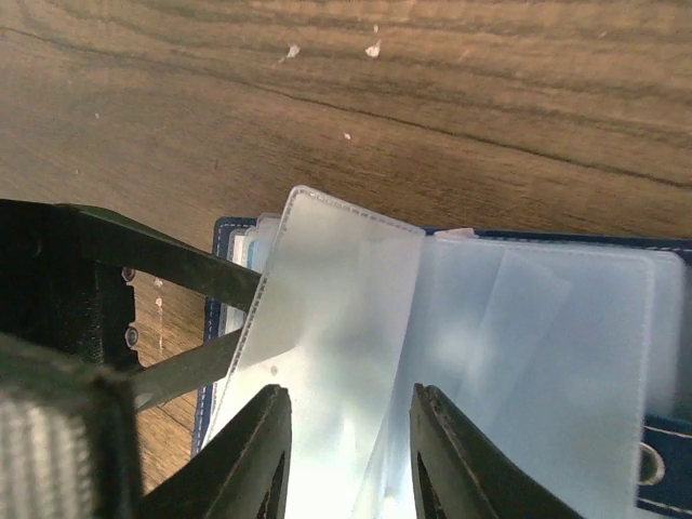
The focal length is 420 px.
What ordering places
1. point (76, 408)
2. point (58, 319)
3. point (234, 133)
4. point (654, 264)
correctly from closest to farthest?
point (76, 408) < point (654, 264) < point (58, 319) < point (234, 133)

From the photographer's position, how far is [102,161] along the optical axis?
0.201 metres

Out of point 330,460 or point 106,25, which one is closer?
point 330,460

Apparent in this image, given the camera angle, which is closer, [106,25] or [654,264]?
[654,264]

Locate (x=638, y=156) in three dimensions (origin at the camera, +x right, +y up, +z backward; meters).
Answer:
(0.079, 0.028, -0.111)

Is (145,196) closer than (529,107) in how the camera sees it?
No

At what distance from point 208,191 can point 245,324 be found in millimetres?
86

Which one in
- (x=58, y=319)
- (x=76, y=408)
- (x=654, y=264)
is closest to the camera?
(x=76, y=408)

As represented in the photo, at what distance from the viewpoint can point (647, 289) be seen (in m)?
0.097

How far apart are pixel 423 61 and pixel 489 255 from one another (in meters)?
0.069

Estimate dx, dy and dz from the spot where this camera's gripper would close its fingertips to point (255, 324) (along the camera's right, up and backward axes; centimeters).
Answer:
(-2.4, 1.8, -1.0)

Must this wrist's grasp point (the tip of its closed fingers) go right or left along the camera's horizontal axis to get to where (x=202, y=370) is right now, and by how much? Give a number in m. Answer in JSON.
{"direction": "left", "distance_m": 0.040}

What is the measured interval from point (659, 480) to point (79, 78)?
275 mm

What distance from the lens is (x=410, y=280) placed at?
0.126 meters

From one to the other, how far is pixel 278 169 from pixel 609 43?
0.110 meters

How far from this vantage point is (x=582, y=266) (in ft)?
0.341

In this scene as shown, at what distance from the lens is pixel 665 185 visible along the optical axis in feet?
0.356

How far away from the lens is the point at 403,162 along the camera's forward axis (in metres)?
0.138

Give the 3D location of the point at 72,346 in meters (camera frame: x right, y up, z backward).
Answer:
(-0.077, -0.025, -0.119)

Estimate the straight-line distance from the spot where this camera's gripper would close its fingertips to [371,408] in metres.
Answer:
0.029

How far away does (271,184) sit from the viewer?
16.0cm

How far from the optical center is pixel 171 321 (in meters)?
0.177

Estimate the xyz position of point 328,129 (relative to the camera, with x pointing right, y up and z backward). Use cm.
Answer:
(-0.6, 4.7, -15.1)

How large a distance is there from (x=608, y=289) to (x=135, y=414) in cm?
10.4

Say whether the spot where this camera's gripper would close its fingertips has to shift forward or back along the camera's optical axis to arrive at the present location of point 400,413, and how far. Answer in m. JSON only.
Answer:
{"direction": "forward", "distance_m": 0.032}

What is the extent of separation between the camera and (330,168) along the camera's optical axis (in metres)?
0.150

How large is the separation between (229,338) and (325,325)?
0.085ft
